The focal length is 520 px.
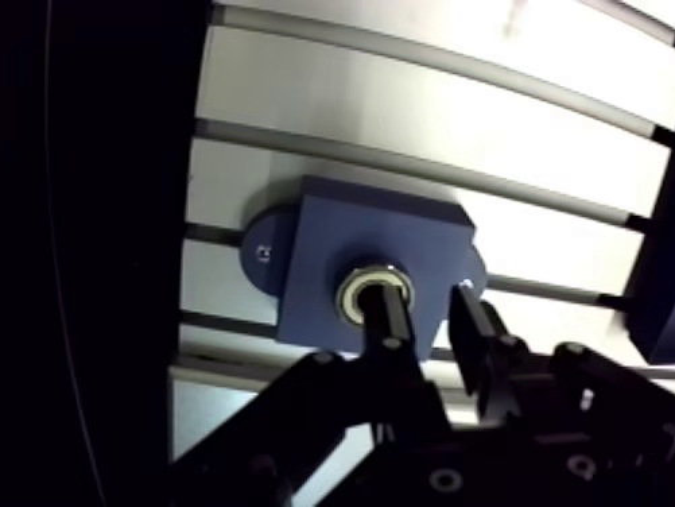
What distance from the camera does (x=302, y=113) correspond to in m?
0.213

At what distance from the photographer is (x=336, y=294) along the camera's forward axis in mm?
222

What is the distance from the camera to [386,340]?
5.41 inches

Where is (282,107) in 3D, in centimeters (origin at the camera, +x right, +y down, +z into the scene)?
(-2.3, -6.1, 21.1)

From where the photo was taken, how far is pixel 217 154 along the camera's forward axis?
0.720 ft

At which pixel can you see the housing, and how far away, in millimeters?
[311,263], 219 millimeters

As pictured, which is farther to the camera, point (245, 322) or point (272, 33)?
point (245, 322)

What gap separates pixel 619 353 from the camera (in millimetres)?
289

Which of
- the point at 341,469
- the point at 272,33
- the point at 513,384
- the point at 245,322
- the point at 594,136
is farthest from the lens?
the point at 341,469

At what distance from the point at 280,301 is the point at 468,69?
134 mm

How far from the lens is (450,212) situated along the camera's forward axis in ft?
0.736

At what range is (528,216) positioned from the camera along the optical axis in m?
0.242

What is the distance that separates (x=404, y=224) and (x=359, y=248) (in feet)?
0.071

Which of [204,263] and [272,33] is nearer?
[272,33]

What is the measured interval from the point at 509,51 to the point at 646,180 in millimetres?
104

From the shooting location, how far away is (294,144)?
0.226m

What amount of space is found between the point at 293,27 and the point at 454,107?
0.253ft

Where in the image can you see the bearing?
(369,281)

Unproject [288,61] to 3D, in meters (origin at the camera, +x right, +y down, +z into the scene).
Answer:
(-0.020, -0.079, 0.202)
